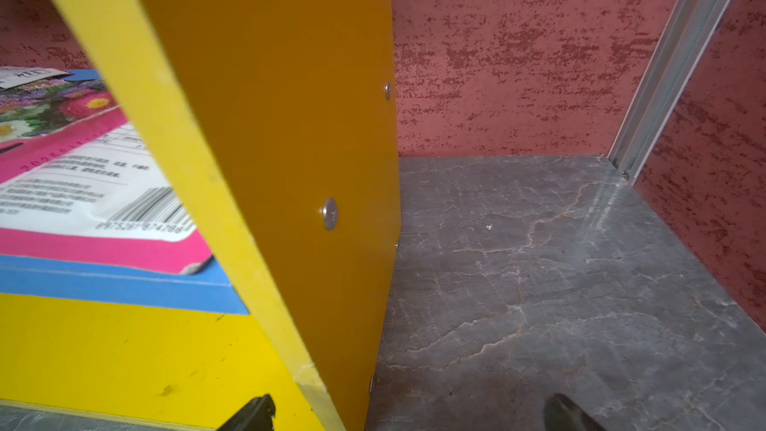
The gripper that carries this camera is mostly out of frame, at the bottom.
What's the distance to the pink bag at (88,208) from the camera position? Approx. 9.1 cm.
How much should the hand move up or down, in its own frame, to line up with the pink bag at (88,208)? 5.8 cm up.
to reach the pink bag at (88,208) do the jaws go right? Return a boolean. False
